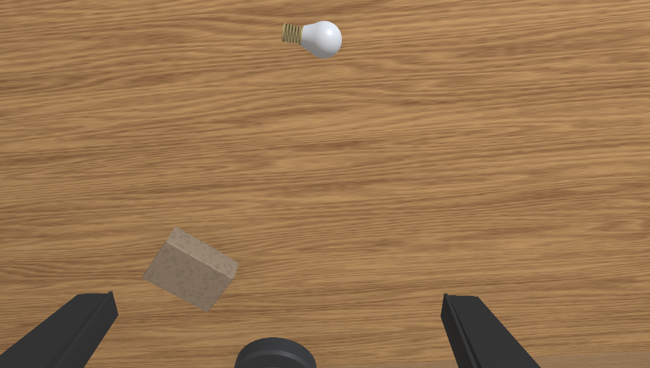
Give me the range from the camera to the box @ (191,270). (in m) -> 0.372
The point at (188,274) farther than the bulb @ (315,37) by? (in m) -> 0.086
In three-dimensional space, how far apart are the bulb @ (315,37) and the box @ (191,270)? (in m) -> 0.228
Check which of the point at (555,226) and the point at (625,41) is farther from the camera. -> point at (555,226)
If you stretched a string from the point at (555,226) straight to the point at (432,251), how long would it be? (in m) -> 0.111
